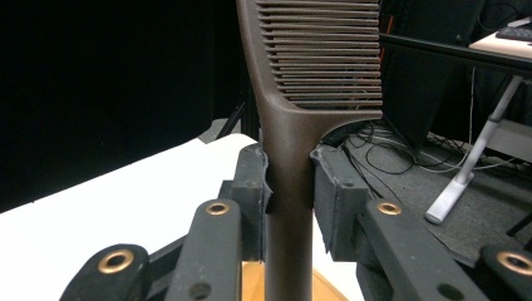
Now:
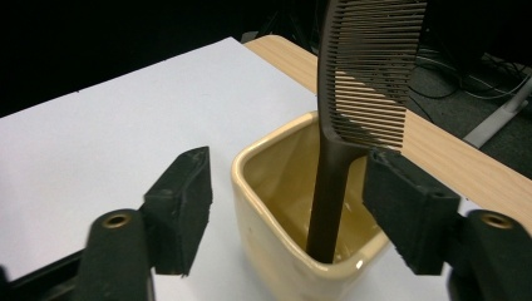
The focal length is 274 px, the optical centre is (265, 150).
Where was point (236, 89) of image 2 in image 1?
[200, 192]
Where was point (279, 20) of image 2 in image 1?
[246, 109]
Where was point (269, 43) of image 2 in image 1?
[232, 142]
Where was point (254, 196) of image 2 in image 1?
out of view
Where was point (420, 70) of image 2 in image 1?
[378, 149]
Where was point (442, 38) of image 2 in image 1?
[391, 121]
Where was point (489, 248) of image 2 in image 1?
on the gripper
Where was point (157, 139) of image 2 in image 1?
hidden
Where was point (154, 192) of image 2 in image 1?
on the gripper
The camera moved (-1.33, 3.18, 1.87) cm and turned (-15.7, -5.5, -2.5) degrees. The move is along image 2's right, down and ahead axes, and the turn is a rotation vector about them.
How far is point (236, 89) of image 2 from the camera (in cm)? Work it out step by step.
Match in image 1: (200, 192)
Lens distortion: small
Without the rotation = (200, 192) rotated by (15.7, 5.5, 2.5) degrees = (227, 114)
Shift in y = 114 - 89 = 25 px
Pixels from centre = 114 - 150 = -36 px
Depth = (focal length × move down - pixels from centre × move ahead) / shift = (274 × 3.18 - (-36) × 1.87) / 25 = (871.32 - (-67.32)) / 25 = 938.64 / 25 = 37.5 cm
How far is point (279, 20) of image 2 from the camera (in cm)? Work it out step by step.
Match in image 1: (246, 109)
Lens distortion: small
Without the rotation = (246, 109) rotated by (15.7, 5.5, 2.5) degrees = (276, 27)
Shift in y = 27 - 20 = 7 px, too small to triangulate
Depth ≈ 134.8 cm
